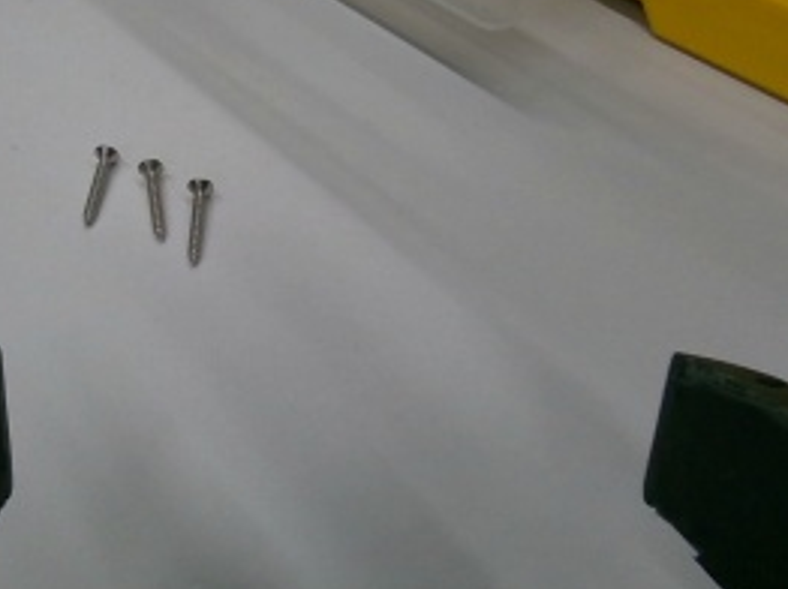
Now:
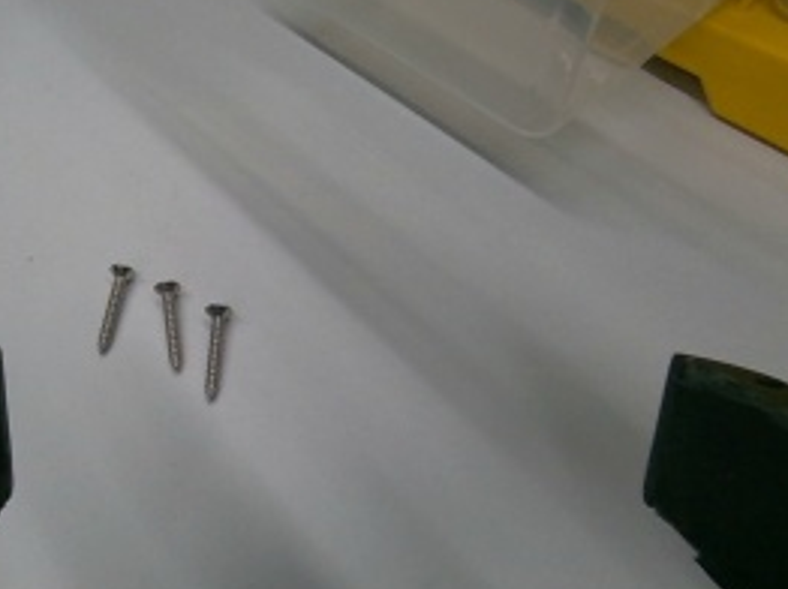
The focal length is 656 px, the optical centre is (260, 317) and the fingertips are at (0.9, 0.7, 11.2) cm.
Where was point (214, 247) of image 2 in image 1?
[194, 133]
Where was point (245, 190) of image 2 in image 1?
[224, 87]
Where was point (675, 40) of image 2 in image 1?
out of view
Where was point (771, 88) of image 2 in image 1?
[703, 4]
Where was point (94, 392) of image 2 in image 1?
[79, 259]
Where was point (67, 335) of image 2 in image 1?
[52, 214]
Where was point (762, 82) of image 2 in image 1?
out of view
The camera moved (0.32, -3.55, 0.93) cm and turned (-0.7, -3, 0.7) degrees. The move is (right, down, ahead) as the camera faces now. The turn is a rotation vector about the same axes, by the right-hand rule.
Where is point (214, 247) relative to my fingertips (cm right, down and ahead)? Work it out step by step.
In image 1: (194, 133)
Lens distortion: small
With the camera's turn undone = (194, 133) rotated by (0.7, 3, -0.7) degrees = (226, 126)
Disparity in y = 126 - 247 = -121 px
Pixels from centre = 126 - 317 = -191 px
Depth = (focal length * move down - pixels from centre * move ahead) / disparity = (656 * (-3.55) - (-191) * 0.93) / (-121) = (-2328.8 - (-177.63)) / (-121) = -2151.17 / (-121) = 17.8 cm
Right of the camera = (x - centre x) * depth / focal length = (214 - 260) * 17.8 / 656 = -1.2 cm
Down from the camera = (y - centre y) * depth / focal length = (247 - 317) * 17.8 / 656 = -1.9 cm
Offset = (right, down, depth) - fingertips = (-1.2, -1.9, 17.8) - (0.9, 0.7, 11.2) = (-2.1, -2.6, 6.6) cm
Is that point where the fingertips would close? no
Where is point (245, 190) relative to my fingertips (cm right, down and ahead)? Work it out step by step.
In image 1: (224, 87)
Lens distortion: small
With the camera's turn undone = (224, 87) rotated by (0.7, 3, -0.7) degrees = (255, 79)
Disparity in y = 79 - 190 = -111 px
Pixels from centre = 79 - 317 = -238 px
Depth = (focal length * move down - pixels from centre * move ahead) / disparity = (656 * (-3.55) - (-238) * 0.93) / (-111) = (-2328.8 - (-221.34)) / (-111) = -2107.46 / (-111) = 19.0 cm
Right of the camera = (x - centre x) * depth / focal length = (245 - 260) * 19.0 / 656 = -0.4 cm
Down from the camera = (y - centre y) * depth / focal length = (190 - 317) * 19.0 / 656 = -3.7 cm
Offset = (right, down, depth) - fingertips = (-0.4, -3.7, 19.0) - (0.9, 0.7, 11.2) = (-1.3, -4.4, 7.8) cm
Is that point where the fingertips would close? no
